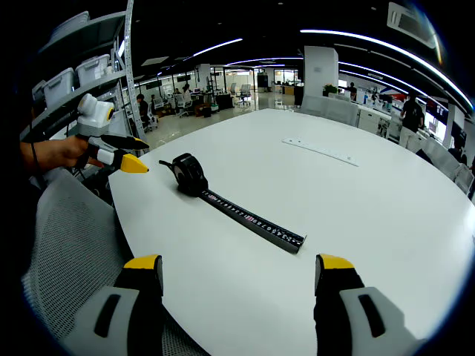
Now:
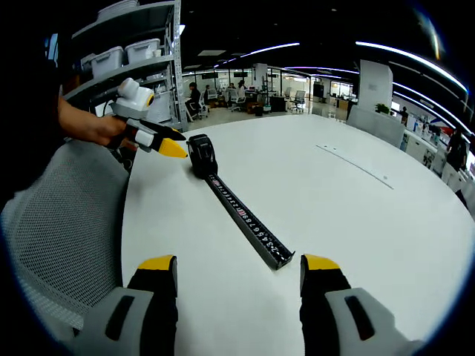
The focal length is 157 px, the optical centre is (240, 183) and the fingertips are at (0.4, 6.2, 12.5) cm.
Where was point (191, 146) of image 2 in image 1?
[179, 167]
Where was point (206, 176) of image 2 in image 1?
[200, 193]
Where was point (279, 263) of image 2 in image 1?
[297, 247]
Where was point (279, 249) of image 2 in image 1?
[293, 237]
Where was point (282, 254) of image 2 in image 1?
[297, 240]
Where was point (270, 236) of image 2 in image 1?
[282, 230]
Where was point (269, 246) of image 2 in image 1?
[284, 238]
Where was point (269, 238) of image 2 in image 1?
[282, 232]
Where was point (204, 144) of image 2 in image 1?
[192, 163]
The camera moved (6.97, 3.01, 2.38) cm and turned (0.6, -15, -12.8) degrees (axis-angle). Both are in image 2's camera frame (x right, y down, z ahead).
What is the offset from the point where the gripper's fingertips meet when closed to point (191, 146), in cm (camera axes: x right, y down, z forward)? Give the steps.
In image 1: (179, 167)
Lens distortion: small
Corrected for the turn = (179, 167) rotated by (-0.6, 15, 12.8) degrees = (227, 162)
Disparity in x = 227 - 191 = 36 px
Pixels from centre = 227 - 240 = -13 px
Depth = (focal length * move right - pixels from centre * move ahead) / disparity = (157 * 6.97 - (-13) * 2.38) / 36 = (1094.29 - (-30.94)) / 36 = 1125.23 / 36 = 31.3 cm
Right of the camera: about -10.2 cm
Down from the camera: about -7.9 cm
From the fingertips = (right, down, depth) - fingertips = (-10.2, -7.9, 31.3) - (0.4, 6.2, 12.5) = (-10.6, -14.1, 18.8) cm
If I closed now, would that point be between the fingertips? no
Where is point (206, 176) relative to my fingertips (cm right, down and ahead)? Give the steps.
In image 1: (200, 193)
Lens distortion: small
Corrected for the turn = (200, 193) rotated by (-0.6, 15, 12.8) degrees = (240, 190)
Disparity in x = 240 - 206 = 34 px
Pixels from centre = 240 - 240 = 0 px
Depth = (focal length * move right - pixels from centre * move ahead) / disparity = (157 * 6.97 - 0 * 2.38) / 34 = (1094.29 - 0) / 34 = 1094.29 / 34 = 32.2 cm
Right of the camera: about -7.0 cm
Down from the camera: about -1.6 cm
From the fingertips = (right, down, depth) - fingertips = (-7.0, -1.6, 32.2) - (0.4, 6.2, 12.5) = (-7.4, -7.8, 19.7) cm
If I closed now, would that point be between the fingertips? no
